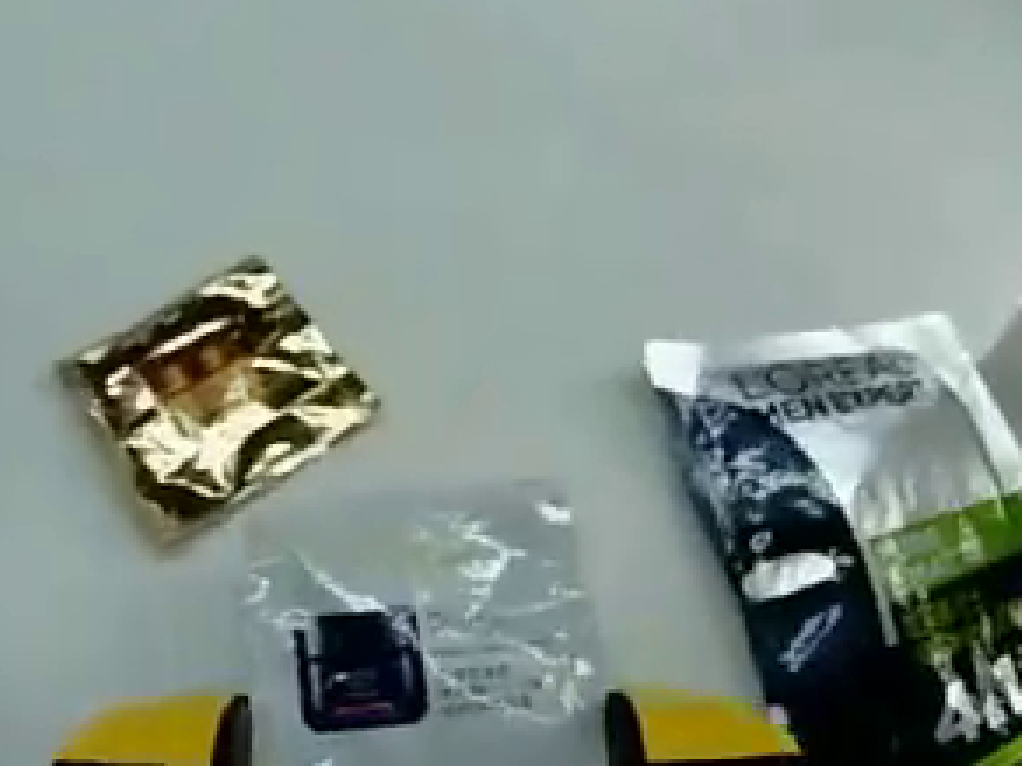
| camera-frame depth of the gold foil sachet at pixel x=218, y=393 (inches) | 6.9 |
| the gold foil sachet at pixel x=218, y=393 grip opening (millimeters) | 59 |
